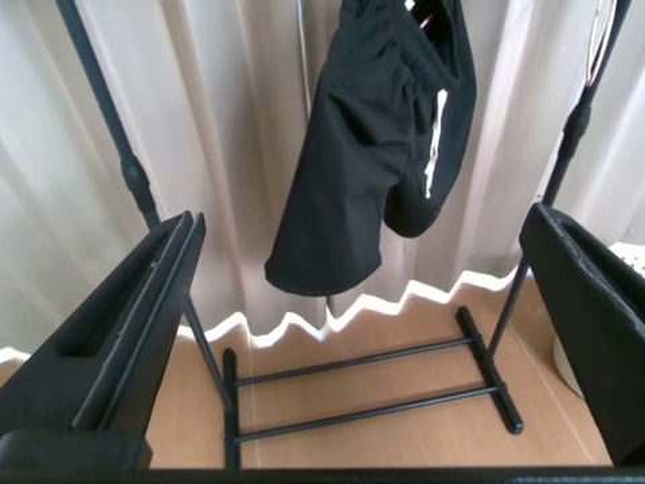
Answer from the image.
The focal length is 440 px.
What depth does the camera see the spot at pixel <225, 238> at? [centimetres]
115.0

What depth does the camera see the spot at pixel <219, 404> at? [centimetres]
128.7

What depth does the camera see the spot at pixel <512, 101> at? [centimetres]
103.1

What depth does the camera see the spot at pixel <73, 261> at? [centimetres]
112.9

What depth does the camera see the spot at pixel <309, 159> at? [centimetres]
52.2

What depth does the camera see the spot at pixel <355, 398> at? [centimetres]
127.6

